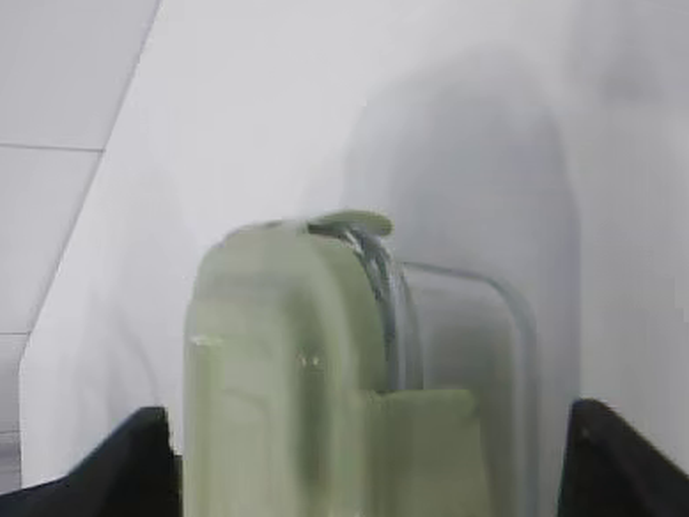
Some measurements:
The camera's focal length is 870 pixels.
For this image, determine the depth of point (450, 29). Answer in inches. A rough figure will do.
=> 9 inches
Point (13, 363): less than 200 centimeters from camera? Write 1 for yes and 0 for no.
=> 1
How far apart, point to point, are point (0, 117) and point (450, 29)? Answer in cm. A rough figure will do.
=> 42 centimeters
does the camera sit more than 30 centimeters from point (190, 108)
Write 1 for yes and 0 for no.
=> 1
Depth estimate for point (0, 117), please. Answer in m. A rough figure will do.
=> 0.56 meters
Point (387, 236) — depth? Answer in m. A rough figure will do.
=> 0.26 meters
